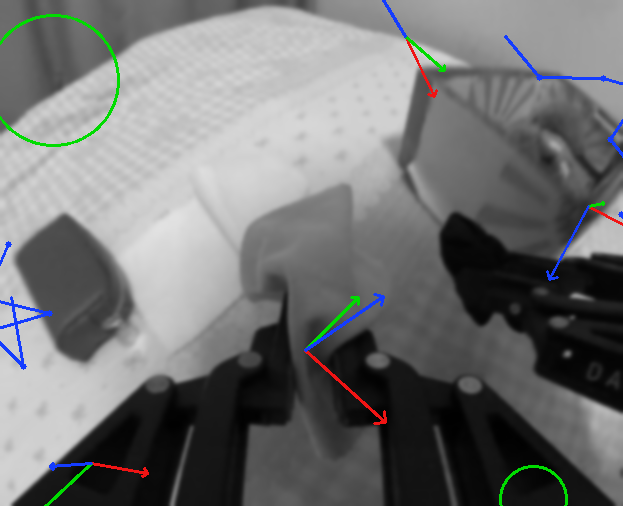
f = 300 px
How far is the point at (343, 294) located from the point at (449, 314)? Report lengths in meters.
The point at (343, 294) and the point at (449, 314) sit about 0.133 m from each other.

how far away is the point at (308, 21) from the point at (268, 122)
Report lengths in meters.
The straight-line distance between the point at (268, 122) and the point at (308, 21) is 0.429 m.

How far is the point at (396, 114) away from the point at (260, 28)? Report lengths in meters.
The distance of the point at (396, 114) from the point at (260, 28) is about 0.367 m.

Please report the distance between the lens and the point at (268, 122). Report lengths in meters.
The point at (268, 122) lies at roughly 0.333 m from the camera.

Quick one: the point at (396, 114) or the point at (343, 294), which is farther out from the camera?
Measured from the camera, the farther of the point at (343, 294) and the point at (396, 114) is the point at (396, 114).

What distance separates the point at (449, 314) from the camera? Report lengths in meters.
In this image, the depth of the point at (449, 314) is roughly 0.193 m.

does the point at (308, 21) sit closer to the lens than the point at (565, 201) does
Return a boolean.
False

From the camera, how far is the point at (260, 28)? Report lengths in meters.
The depth of the point at (260, 28) is 0.474 m.

